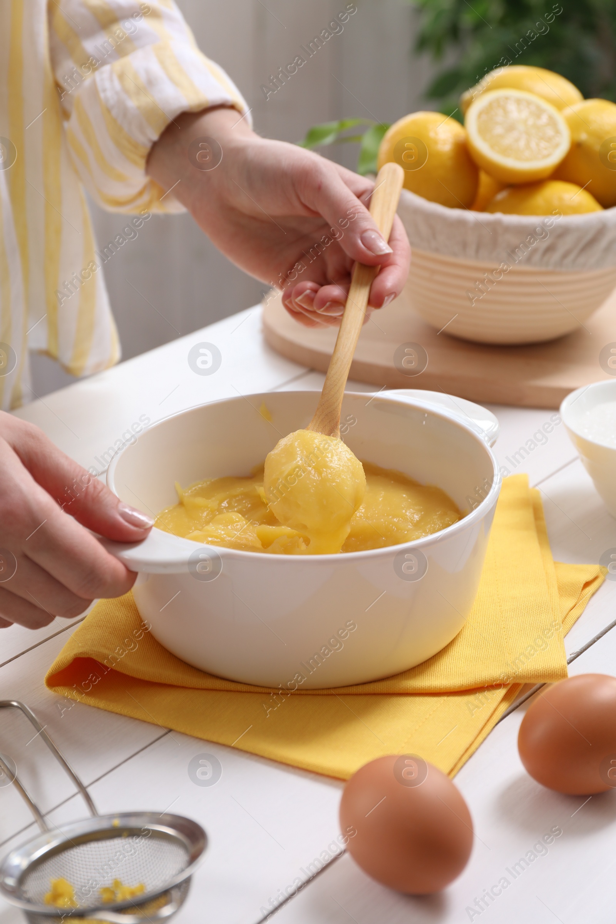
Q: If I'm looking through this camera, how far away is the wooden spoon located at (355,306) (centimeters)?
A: Around 69.4 centimeters.
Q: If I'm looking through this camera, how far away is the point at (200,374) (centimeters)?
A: Around 91.6 centimeters.
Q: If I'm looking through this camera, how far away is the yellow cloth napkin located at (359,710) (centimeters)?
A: Around 57.4 centimeters.
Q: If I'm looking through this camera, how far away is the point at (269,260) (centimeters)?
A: Around 82.5 centimeters.
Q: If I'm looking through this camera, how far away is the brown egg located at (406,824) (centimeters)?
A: Around 48.5 centimeters.
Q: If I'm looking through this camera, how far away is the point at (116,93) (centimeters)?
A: Around 79.8 centimeters.
